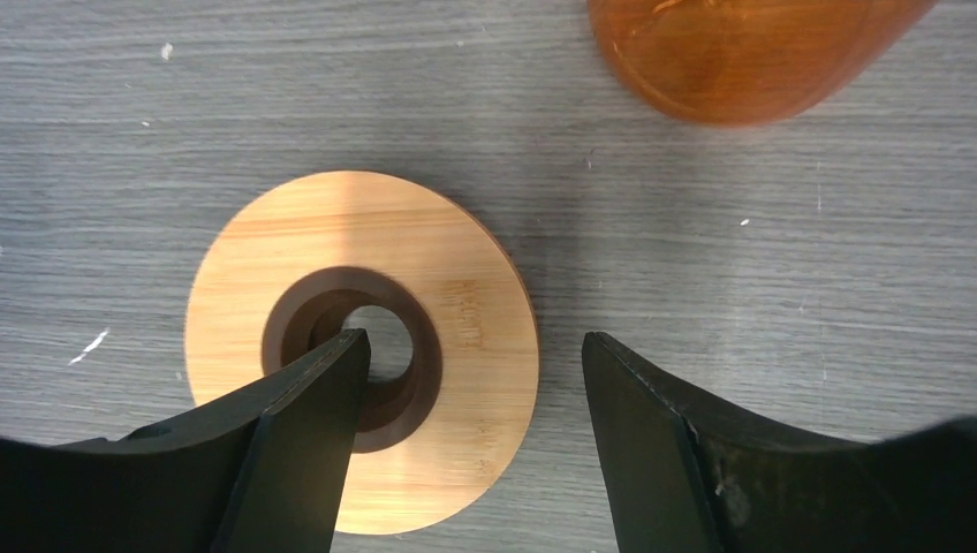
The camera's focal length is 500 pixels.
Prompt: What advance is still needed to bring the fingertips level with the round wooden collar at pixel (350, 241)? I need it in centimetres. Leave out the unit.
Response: 2.6

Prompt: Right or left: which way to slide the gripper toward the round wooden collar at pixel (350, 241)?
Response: left

